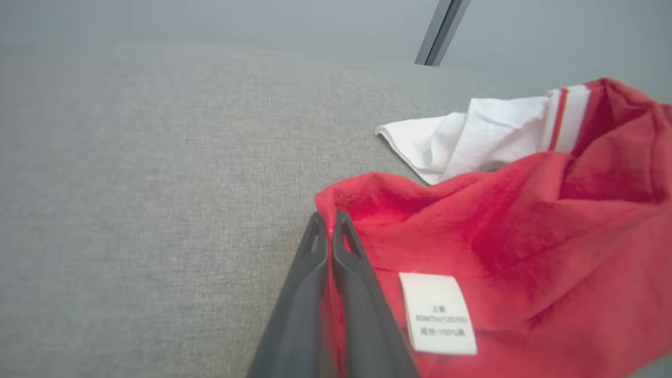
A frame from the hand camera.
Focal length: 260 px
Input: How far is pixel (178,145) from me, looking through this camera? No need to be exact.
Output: 0.17 meters
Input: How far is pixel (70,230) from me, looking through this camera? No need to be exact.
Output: 0.12 meters
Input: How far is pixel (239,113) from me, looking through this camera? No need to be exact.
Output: 0.20 meters
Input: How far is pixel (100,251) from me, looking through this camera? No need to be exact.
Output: 0.12 meters
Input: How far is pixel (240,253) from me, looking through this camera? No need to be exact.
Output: 0.13 meters
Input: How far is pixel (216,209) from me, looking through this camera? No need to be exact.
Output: 0.14 meters
